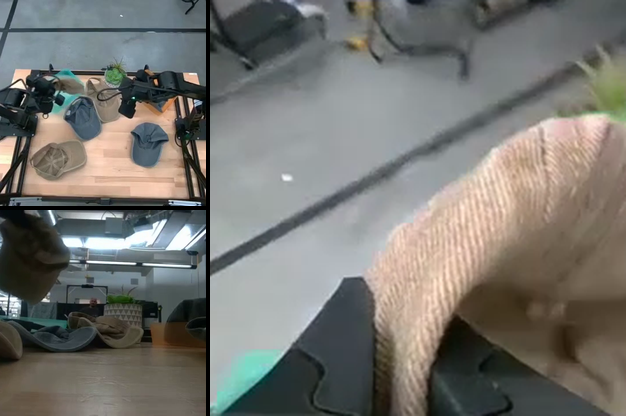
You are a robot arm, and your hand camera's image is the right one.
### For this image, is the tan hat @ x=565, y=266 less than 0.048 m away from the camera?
no

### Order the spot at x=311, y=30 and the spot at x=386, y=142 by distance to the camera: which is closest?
the spot at x=386, y=142

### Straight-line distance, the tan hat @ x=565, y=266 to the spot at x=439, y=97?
~2.50 m

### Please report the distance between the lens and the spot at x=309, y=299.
~1.73 m

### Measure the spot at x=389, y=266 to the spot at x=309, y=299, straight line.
~1.69 m

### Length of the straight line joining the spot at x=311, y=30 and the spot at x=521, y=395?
~3.39 m

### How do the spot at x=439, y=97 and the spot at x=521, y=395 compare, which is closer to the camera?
the spot at x=521, y=395

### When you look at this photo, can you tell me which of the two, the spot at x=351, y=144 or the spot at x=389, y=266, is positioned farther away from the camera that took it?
the spot at x=351, y=144

